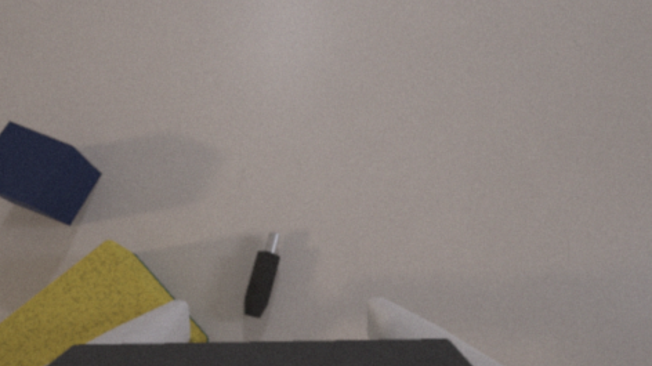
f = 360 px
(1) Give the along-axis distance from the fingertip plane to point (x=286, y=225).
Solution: 5.3 cm.
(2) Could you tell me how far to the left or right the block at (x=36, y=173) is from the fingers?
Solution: Left by 10.1 cm.
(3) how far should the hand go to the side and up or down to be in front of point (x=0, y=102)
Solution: Left by 14.8 cm, up by 9.0 cm.
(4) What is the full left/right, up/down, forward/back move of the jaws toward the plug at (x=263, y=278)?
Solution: Left by 0.8 cm, up by 0.7 cm, forward by 3.0 cm.
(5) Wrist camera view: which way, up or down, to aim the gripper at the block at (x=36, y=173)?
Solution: Up.
